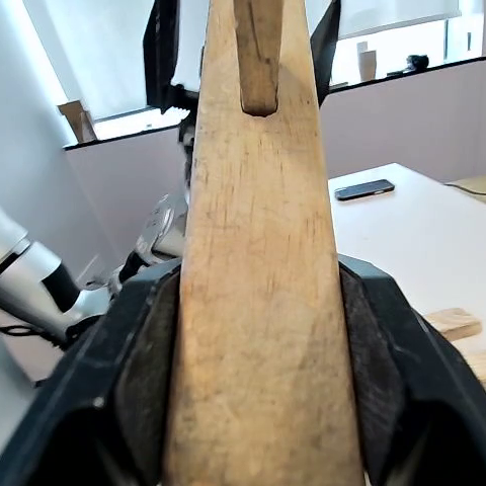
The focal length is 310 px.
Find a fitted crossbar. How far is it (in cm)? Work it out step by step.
Location: (259, 52)
Edge pixels: (238, 58), (279, 58)
Span in the image = 279 - 238 = 41 px
Actual span ≈ 1.3 cm
Depth = focal length * actual span / span in the image = 310 * 1.3 / 41 = 9.8 cm
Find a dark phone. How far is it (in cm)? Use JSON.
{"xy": [367, 187], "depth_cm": 89.1}
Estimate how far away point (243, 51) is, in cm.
9.1
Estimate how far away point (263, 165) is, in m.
0.096
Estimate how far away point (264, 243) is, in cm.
8.5
